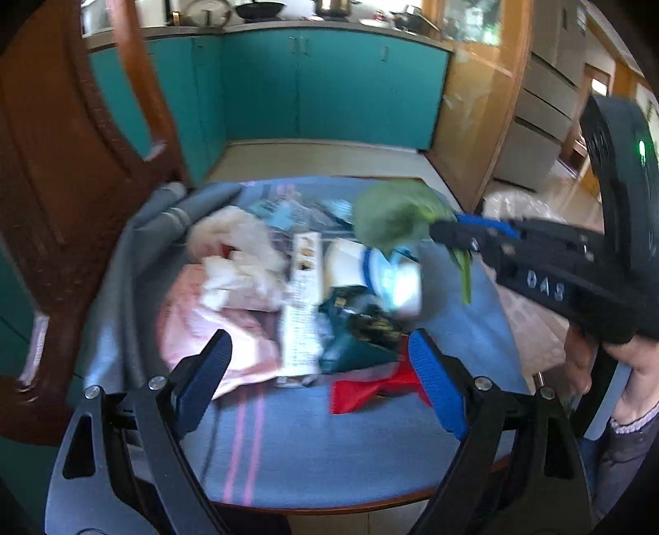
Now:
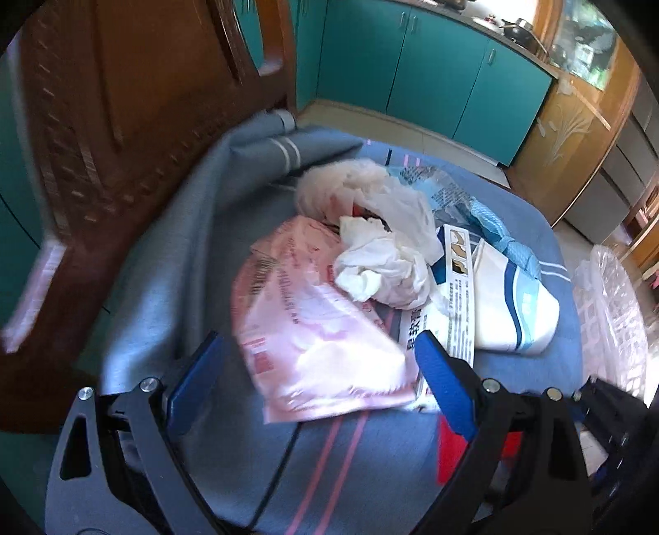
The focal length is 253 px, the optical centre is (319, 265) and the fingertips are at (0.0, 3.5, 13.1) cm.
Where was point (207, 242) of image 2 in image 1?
[132, 298]
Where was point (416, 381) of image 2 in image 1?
[277, 358]
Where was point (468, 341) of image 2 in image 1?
[313, 320]
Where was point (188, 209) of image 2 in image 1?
[115, 280]
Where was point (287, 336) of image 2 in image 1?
[190, 347]
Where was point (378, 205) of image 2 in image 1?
[235, 240]
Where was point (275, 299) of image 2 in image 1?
[179, 325]
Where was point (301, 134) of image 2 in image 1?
[189, 198]
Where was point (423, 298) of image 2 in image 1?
[277, 297]
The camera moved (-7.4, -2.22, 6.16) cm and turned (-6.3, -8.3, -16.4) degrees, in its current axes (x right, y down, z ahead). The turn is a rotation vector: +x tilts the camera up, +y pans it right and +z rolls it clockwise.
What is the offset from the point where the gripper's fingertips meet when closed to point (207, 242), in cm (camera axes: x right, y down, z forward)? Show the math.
Same point in image 1: (132, 298)
Lens distortion: too large to triangulate
Depth ≈ 14.0 cm
Right of the camera ≈ -6.6 cm
Down from the camera ≈ -1.3 cm
From the fingertips = (right, down, depth) − fingertips = (-6.6, -1.3, 14.0) − (0.0, 3.5, 13.1) = (-6.6, -4.8, 0.9) cm
Would closing now pinch that exact spot? no
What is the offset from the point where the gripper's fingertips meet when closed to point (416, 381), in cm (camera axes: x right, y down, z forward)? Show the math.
Same point in image 1: (277, 358)
Lens distortion: too large to triangulate
Depth ≈ 12.4 cm
Right of the camera ≈ 5.5 cm
Down from the camera ≈ 6.6 cm
From the fingertips = (right, down, depth) − fingertips = (5.5, 6.6, 12.4) − (0.0, 3.5, 13.1) = (5.5, 3.1, -0.7) cm
Would closing now pinch that exact spot? no
